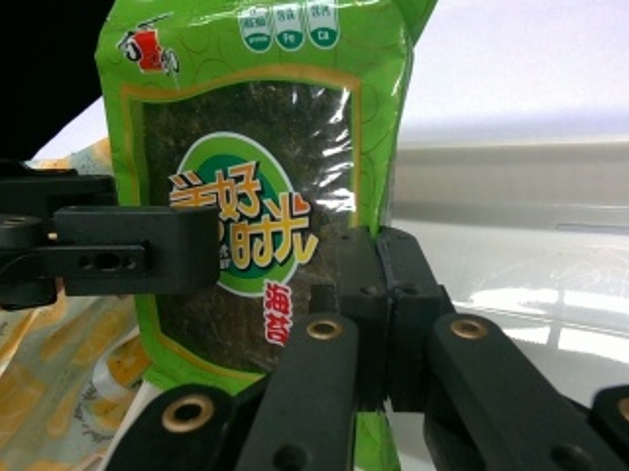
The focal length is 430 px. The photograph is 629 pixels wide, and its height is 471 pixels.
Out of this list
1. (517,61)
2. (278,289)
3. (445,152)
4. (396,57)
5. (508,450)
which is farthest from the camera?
(517,61)

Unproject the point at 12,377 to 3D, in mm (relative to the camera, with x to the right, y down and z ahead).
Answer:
(-128, 61, 187)

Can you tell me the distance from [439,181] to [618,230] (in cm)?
7.2

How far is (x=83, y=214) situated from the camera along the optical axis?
12.4cm

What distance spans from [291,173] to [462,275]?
103 mm

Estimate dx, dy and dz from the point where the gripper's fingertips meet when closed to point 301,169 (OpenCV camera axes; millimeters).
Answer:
(-17, -23, -4)

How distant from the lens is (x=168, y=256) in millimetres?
124

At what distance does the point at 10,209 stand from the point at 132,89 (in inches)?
2.59

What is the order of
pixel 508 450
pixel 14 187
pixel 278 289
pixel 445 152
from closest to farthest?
pixel 508 450, pixel 278 289, pixel 14 187, pixel 445 152

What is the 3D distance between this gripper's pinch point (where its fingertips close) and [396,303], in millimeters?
39

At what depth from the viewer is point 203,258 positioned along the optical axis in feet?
0.384

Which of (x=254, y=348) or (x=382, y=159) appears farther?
(x=254, y=348)

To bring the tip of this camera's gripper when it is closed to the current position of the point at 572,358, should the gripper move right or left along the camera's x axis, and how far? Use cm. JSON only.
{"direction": "right", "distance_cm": 7.3}

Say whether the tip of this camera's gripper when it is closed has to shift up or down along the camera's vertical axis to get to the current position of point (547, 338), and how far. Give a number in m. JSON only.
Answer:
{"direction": "down", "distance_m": 0.030}

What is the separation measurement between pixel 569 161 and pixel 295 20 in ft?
0.382

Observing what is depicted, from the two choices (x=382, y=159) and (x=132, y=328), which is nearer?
(x=382, y=159)

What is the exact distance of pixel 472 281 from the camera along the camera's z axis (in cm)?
17.5

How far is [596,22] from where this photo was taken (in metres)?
0.220

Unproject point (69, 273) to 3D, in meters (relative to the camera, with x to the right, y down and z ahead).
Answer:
(-0.068, 0.011, 0.122)

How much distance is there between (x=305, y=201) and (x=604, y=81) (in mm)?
180

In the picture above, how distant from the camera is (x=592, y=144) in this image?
0.145 m

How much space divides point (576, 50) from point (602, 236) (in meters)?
0.118

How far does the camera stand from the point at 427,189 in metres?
0.198

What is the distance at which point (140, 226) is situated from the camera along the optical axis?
4.84 inches

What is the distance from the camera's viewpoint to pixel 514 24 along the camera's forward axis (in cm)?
25.1

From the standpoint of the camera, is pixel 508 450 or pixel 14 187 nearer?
pixel 508 450

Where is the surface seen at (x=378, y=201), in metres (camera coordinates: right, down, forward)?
(0.015, -0.008, 0.101)
